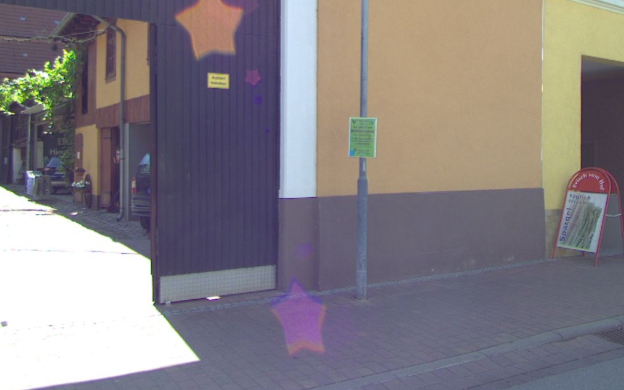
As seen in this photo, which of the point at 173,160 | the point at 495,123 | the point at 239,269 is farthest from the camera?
the point at 495,123

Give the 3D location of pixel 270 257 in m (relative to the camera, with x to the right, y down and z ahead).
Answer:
(-0.49, 0.67, 6.67)

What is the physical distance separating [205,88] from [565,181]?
254 inches

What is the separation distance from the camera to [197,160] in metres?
6.21

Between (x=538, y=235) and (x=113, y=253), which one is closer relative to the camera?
(x=538, y=235)

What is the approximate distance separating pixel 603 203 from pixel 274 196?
5518 millimetres

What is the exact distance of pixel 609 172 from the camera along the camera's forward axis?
14.1 m

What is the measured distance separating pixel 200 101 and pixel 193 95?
4.0 inches

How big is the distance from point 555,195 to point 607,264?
67.5 inches

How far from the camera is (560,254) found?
378 inches

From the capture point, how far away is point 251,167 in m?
6.57

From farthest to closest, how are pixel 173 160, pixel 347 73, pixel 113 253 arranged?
pixel 113 253, pixel 347 73, pixel 173 160

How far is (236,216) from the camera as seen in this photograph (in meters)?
6.44

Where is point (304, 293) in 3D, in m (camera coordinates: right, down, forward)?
(-0.09, 1.08, 6.83)

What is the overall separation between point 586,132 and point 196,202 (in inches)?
450

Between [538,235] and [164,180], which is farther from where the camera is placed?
[538,235]

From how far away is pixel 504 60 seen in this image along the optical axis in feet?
29.0

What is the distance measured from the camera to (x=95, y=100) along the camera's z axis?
1652 centimetres

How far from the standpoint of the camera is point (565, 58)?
9861 millimetres

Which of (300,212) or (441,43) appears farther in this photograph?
(441,43)

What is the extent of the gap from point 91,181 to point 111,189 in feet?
4.95

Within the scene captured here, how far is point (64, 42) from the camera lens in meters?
5.32

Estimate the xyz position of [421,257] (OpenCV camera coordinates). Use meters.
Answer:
(1.41, 0.78, 7.85)
